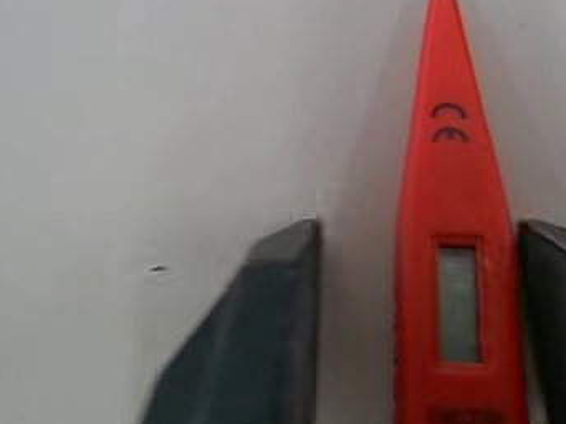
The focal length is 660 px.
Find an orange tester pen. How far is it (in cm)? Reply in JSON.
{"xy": [455, 310], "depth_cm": 8.9}
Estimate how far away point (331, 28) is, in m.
0.118
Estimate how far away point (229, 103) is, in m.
0.113
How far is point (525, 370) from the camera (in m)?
0.096
